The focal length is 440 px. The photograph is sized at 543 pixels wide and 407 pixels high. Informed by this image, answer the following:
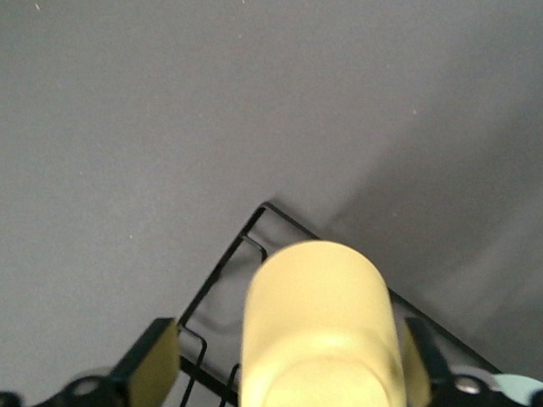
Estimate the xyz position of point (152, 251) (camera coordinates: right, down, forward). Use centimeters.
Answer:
(-8.3, 3.3, 31.7)

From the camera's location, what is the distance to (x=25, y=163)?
1.039 ft

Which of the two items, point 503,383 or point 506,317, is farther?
point 506,317

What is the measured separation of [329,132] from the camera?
28.8 centimetres

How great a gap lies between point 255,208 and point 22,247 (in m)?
0.170

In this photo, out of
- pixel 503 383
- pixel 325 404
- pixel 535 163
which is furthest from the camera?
pixel 535 163

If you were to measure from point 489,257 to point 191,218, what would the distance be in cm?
20.6

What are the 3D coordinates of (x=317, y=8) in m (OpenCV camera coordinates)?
(0.030, -0.126, 0.275)

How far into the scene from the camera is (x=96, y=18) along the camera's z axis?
293 millimetres

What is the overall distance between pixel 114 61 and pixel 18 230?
139mm

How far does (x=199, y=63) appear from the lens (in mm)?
290

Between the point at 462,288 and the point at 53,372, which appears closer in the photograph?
the point at 462,288

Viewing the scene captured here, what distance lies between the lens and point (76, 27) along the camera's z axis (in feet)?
0.971

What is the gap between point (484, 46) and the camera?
26.6 centimetres

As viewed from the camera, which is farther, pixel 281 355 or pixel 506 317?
pixel 506 317

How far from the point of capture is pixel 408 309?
0.300 metres

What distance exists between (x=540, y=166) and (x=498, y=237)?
0.055 metres

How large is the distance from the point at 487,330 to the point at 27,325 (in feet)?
1.084

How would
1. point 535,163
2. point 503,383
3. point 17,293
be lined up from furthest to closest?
1. point 17,293
2. point 535,163
3. point 503,383

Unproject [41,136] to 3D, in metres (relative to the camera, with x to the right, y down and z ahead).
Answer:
(-0.157, -0.047, 0.312)

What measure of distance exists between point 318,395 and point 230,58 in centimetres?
21.5

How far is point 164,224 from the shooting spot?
0.312 metres

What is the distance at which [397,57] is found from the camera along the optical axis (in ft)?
0.899
